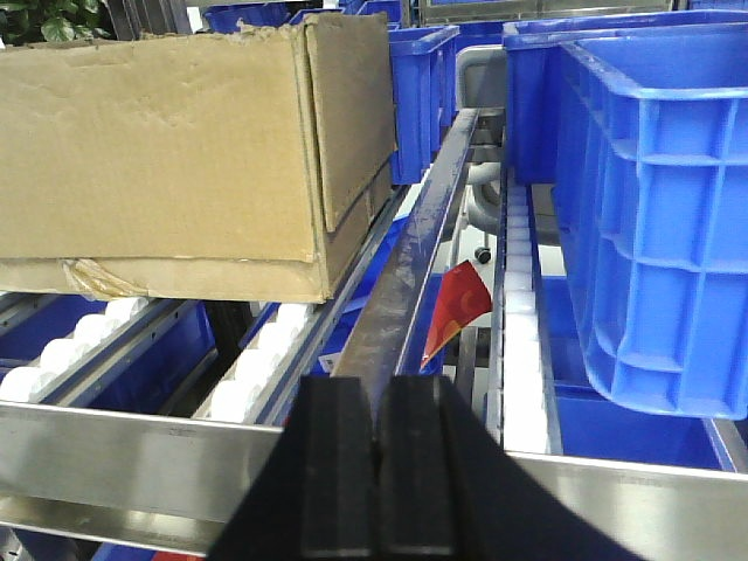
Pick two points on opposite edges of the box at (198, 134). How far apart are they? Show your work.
Physical span ≈ 18.9 cm
Edges: (198, 35), (198, 297)
Span in pixels = 297 - 35 = 262 px
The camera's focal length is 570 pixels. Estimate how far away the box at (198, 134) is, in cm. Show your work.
Depth = focal length · physical span / span in pixels = 570 · 18.9 / 262 = 41.1 cm
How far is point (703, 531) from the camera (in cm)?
25.1
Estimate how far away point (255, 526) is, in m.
0.07
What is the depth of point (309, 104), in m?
0.38
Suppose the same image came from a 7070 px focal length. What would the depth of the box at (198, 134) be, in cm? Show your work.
Depth = focal length · physical span / span in pixels = 7070 · 18.9 / 262 = 510.0 cm
